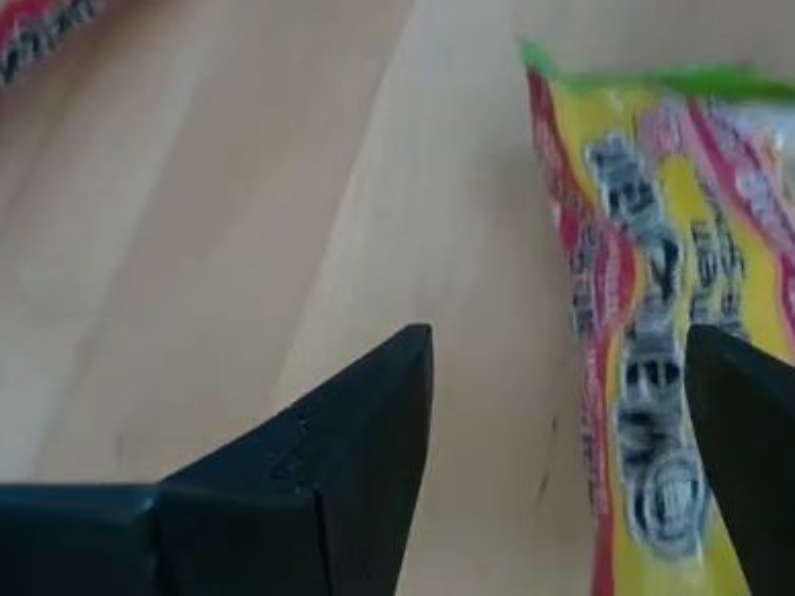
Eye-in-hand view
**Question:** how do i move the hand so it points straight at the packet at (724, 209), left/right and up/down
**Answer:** 1.8in to the right and 0.2in up, roughly.

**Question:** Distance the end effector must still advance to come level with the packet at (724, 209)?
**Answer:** Estimated 2.4in.

